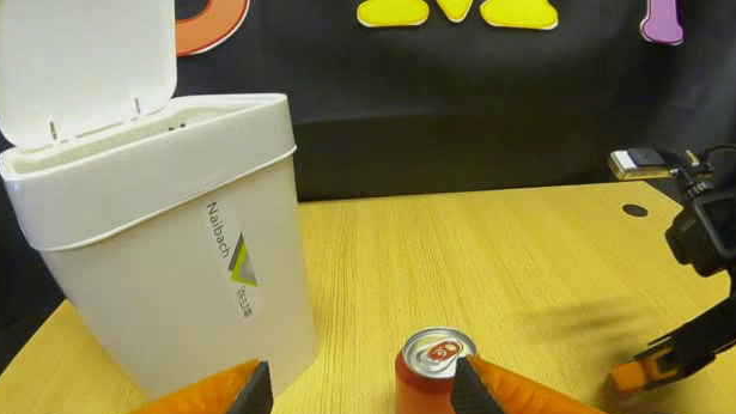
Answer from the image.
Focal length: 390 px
[INFO] red pop can position in the image: (430, 383)
[INFO] depth at pixel (450, 349): 24.8 cm
[INFO] white bin in frame: 1
